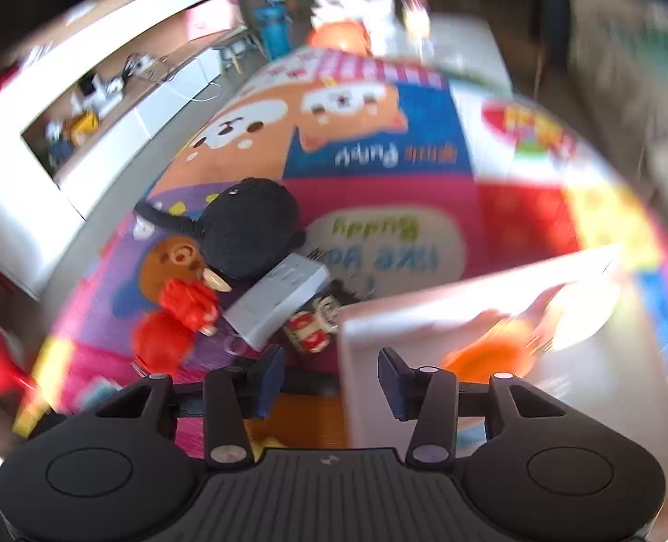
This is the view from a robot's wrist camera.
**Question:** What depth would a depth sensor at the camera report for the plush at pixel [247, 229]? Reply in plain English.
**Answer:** About 24.8 cm from the camera.

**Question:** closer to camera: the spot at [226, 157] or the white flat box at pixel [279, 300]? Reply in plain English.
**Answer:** Looks like the white flat box at pixel [279, 300].

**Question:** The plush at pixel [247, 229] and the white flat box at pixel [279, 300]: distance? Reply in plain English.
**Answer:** Close to 5.9 cm.

